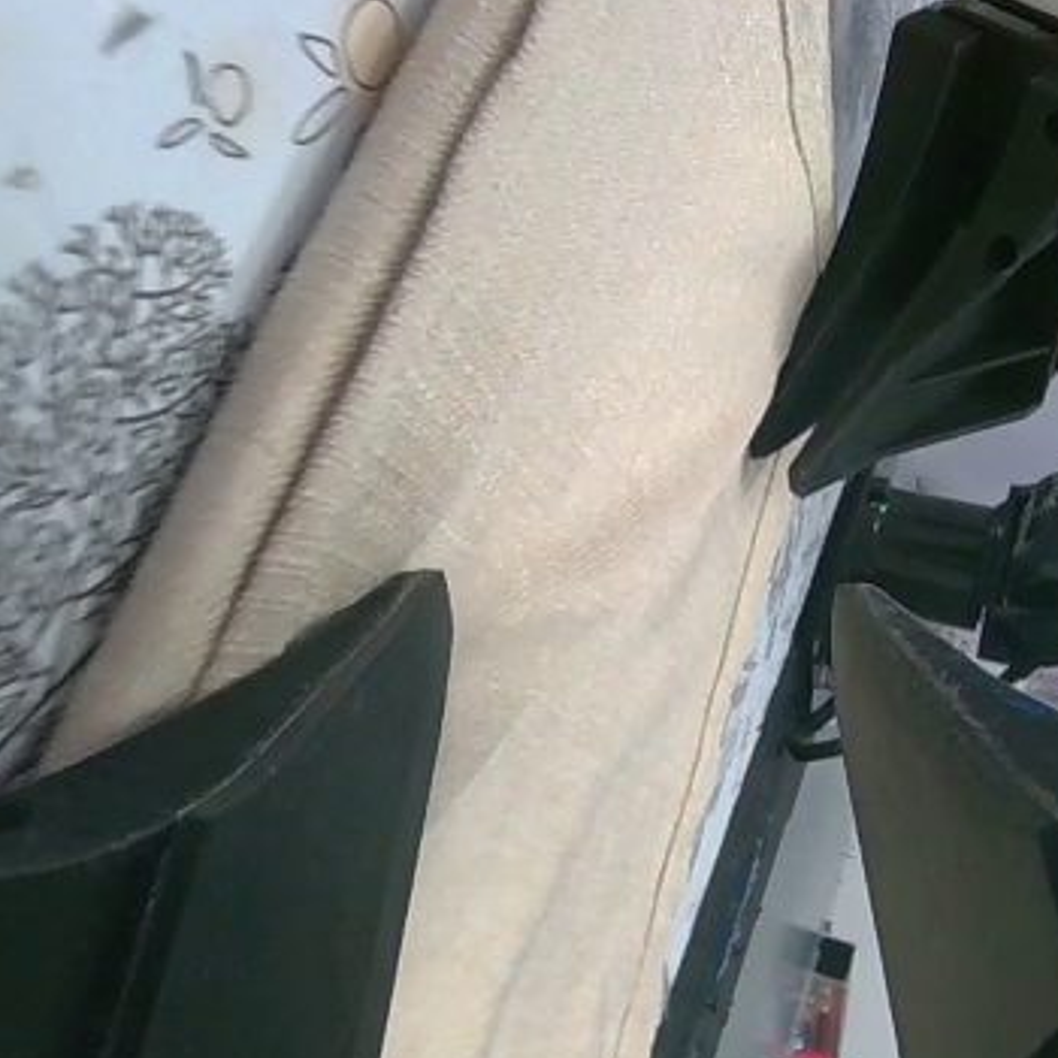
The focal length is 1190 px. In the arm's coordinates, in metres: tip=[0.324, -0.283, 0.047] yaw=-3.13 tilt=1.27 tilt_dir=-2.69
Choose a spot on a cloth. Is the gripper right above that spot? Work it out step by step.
Cloth: at (518, 355)
Going straight down, the gripper lands at: (436, 563)
Error right in the picture ≈ 0.023 m
Error up in the picture ≈ 0.021 m
Picture right, in the arm's axes = (cos(yaw), sin(yaw)) = (cos(-3.13), sin(-3.13)) = (-1.000, -0.012)
Picture up, in the arm's axes = (-sin(yaw), cos(yaw)) = (0.012, -1.000)
Move = error right × picture right + error up × picture up = 0.023 × (-1.000, -0.012) + 0.021 × (0.012, -1.000) = (-0.023, -0.021) m
Goal = tip + move = (0.324, -0.283) + (-0.023, -0.021) = (0.301, -0.304) m
Distance to move = √((-0.023)² + (-0.021)²) = 0.031 m
Lined up (within 0.02 m)? 0.031 ≥ 0.02, so no
